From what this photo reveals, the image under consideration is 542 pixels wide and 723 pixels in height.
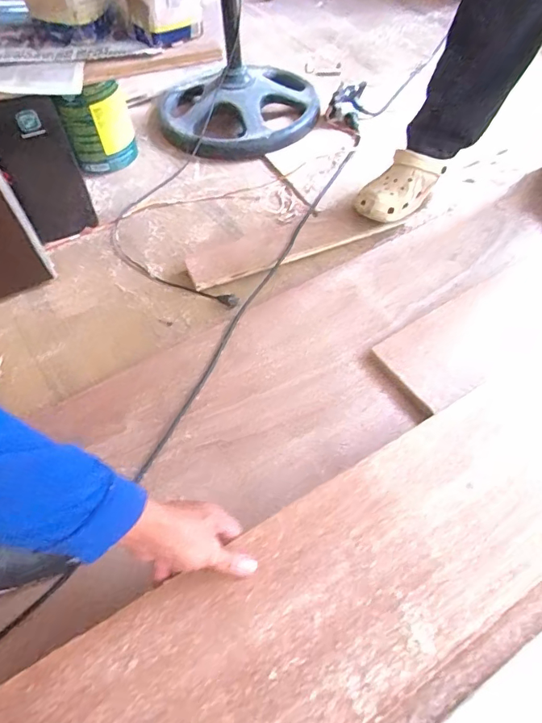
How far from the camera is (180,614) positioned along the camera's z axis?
48.4 cm

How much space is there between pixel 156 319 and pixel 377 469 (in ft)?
1.566

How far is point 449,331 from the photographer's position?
2.435ft

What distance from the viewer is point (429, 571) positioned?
20.35 inches

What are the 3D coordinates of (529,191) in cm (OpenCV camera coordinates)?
(51.6, -33.9, 93.3)

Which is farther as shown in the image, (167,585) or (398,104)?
(398,104)

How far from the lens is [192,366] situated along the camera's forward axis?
0.765 meters

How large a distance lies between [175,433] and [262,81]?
0.933m

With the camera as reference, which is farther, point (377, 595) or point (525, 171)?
point (525, 171)

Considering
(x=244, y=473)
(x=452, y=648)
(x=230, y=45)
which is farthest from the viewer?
(x=230, y=45)

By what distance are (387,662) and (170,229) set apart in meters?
0.828

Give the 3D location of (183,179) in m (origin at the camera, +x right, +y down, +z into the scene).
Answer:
(-0.199, -0.414, 1.063)

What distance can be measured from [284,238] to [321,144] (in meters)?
0.305

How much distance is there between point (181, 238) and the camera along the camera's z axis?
0.952 metres

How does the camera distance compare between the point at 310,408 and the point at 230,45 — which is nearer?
the point at 310,408

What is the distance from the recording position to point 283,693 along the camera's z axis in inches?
17.81

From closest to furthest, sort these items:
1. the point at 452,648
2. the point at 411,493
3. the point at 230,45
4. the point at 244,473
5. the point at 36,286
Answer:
the point at 452,648
the point at 411,493
the point at 244,473
the point at 36,286
the point at 230,45

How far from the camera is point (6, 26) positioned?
785 mm

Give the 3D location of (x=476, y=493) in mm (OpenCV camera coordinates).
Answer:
(253, 163, 576)

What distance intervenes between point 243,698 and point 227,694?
16mm

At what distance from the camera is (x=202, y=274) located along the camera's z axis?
86.9 cm

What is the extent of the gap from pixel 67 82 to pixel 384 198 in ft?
1.827

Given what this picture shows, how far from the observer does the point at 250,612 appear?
488 mm
